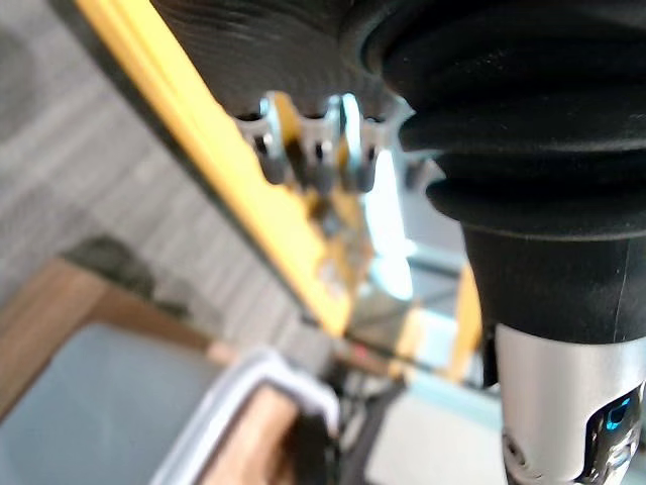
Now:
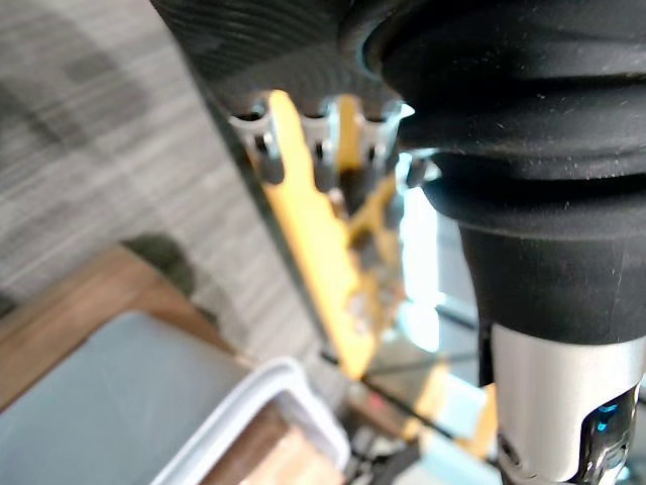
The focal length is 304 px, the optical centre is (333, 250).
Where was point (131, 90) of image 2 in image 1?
[25, 84]
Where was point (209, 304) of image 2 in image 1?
[174, 297]
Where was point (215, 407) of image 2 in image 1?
[195, 408]
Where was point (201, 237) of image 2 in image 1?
[148, 233]
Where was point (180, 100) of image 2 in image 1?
[84, 87]
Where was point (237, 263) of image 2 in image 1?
[195, 251]
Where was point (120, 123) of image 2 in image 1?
[22, 125]
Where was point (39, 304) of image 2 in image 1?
out of view
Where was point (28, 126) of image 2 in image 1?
out of view
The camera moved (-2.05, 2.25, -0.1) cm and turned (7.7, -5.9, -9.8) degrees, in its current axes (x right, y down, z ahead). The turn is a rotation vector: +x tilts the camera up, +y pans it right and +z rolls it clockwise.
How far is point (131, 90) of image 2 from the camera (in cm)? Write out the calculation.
Match in image 1: (25, 84)
Lens distortion: too large to triangulate
Depth ~ 53.9 cm
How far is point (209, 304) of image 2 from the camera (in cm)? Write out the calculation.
Match in image 1: (174, 297)
Lens distortion: small
With the camera's turn undone = (174, 297) rotated by (-7.7, 5.9, 9.8) degrees = (200, 312)
Disparity in x = 200 - 209 = -9 px, too small to triangulate
Depth ~ 80.6 cm
